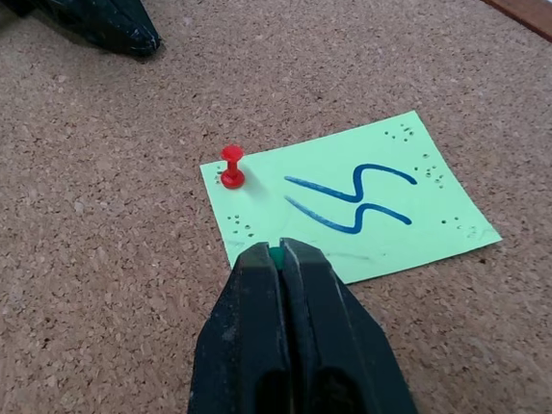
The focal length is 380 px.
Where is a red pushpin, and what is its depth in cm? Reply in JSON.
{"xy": [231, 165], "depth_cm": 11.8}
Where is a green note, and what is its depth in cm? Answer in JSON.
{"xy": [346, 205], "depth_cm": 11.9}
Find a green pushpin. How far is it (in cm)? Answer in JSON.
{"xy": [275, 256], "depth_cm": 9.2}
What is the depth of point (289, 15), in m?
0.169
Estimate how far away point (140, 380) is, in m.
0.096
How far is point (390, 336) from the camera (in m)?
0.099
